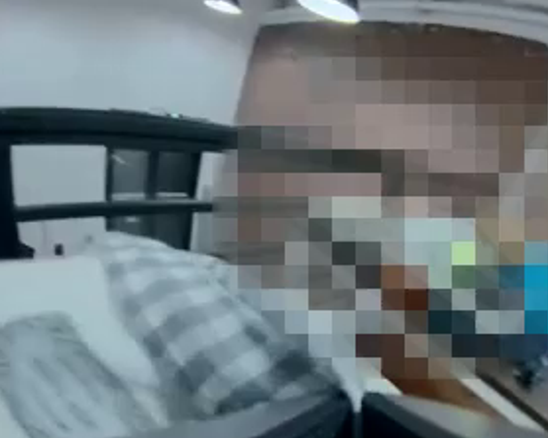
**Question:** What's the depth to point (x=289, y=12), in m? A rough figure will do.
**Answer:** 4.78 m

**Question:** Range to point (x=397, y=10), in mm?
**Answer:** 2999 mm

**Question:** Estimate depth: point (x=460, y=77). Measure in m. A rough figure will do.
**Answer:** 2.44 m

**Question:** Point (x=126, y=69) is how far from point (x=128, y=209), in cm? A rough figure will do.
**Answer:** 558 cm

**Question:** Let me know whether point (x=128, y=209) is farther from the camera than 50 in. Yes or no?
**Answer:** no

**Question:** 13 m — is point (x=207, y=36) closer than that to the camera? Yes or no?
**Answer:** yes

